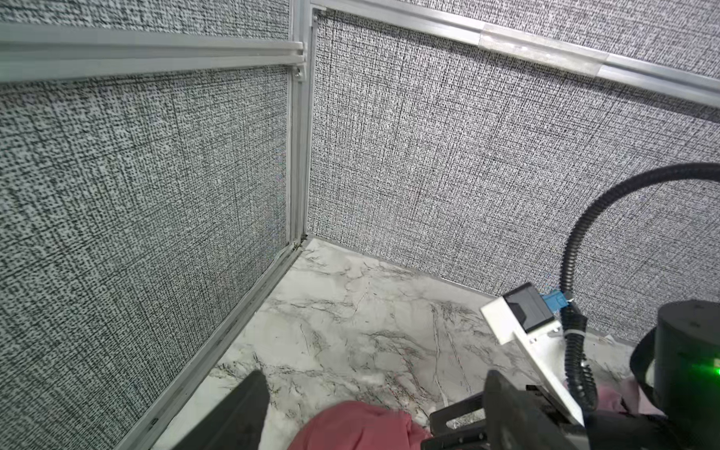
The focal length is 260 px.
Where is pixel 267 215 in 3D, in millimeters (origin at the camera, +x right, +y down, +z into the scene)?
(-204, -18, 599)

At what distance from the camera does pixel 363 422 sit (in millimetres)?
349

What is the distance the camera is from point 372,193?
2.098 feet

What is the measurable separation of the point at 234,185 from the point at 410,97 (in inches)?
14.14

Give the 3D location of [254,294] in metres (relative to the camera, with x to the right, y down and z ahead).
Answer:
(-0.230, 0.144, 0.584)

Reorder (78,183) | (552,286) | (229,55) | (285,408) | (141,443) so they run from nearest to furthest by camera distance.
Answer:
(141,443) → (78,183) → (229,55) → (285,408) → (552,286)

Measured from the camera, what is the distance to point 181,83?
32.4cm

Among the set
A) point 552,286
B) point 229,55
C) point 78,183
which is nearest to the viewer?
point 78,183

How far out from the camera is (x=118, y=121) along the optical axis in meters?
0.27

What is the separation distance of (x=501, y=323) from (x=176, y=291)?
43.2 centimetres

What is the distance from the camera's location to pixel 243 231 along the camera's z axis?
525mm

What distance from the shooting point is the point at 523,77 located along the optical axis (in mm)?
449

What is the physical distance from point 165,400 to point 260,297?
196 millimetres

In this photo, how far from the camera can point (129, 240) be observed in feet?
1.03

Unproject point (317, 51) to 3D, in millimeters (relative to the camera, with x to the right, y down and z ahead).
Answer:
(-80, -311, 521)

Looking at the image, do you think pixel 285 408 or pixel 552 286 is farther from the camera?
pixel 552 286

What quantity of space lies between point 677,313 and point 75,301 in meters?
0.50

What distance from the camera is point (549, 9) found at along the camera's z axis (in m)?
0.40

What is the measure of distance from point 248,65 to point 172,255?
0.882 ft

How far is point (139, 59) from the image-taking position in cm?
25.9

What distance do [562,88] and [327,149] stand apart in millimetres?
456

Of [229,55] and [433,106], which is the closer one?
[229,55]

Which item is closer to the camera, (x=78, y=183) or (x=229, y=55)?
(x=78, y=183)
